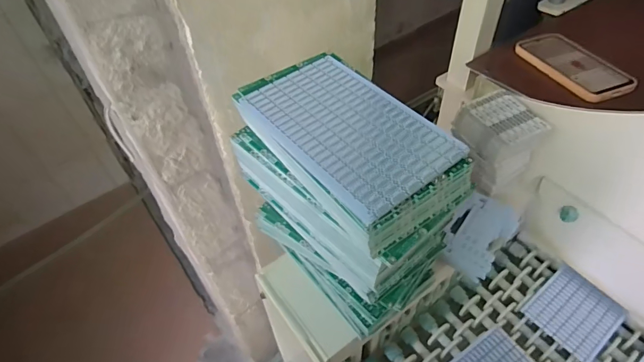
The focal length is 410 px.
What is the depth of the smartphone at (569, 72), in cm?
59.8
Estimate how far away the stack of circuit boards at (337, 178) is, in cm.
41.2
